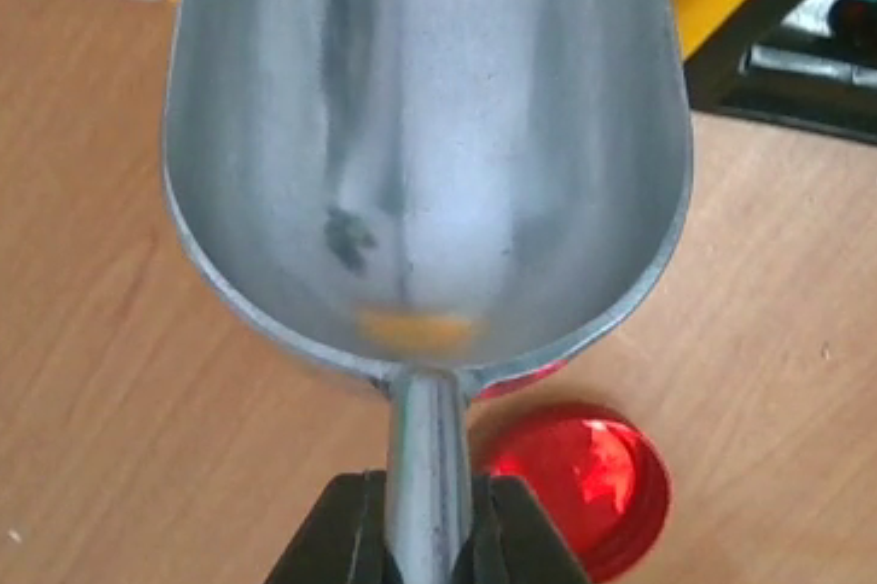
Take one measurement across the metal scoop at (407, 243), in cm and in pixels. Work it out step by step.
True size: about 5.1 cm
Edges: (184, 243), (672, 243)
Size in the image = 672 - 184 = 488 px
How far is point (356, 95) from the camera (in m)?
0.114
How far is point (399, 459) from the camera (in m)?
0.083
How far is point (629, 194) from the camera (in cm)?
10.6
